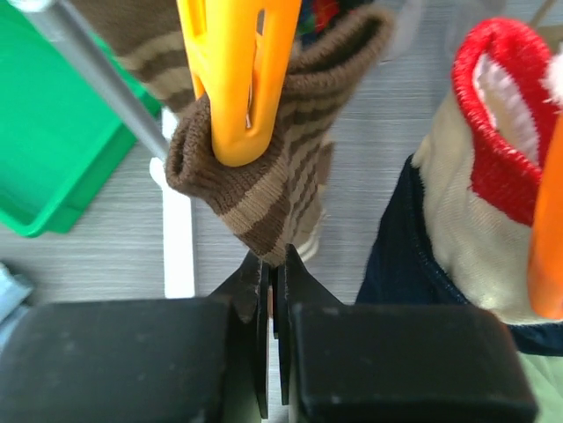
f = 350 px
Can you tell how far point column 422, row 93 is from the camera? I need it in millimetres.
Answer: 449
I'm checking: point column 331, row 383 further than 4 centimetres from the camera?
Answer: No.
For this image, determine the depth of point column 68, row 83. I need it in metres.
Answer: 0.487
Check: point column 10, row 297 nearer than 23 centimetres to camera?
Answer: No.
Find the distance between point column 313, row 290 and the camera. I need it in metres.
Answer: 0.091
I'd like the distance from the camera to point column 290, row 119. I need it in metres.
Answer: 0.101
